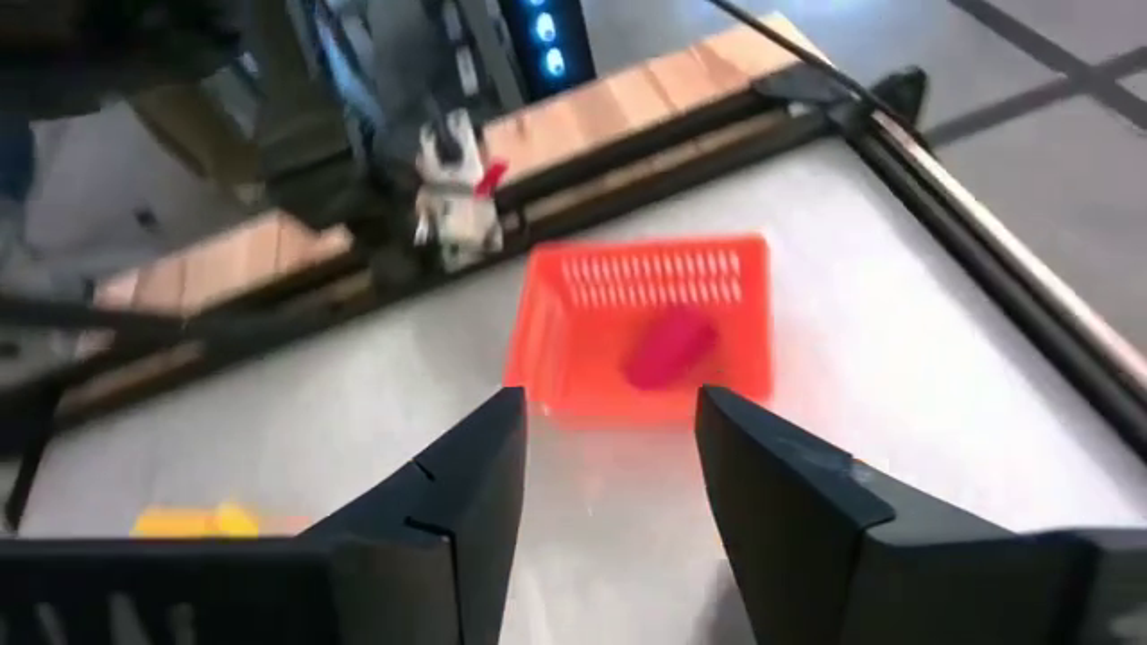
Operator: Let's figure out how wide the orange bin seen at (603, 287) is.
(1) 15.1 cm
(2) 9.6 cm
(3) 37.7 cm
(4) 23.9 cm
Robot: (1)
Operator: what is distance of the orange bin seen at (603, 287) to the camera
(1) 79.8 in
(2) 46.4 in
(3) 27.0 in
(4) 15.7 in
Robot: (4)
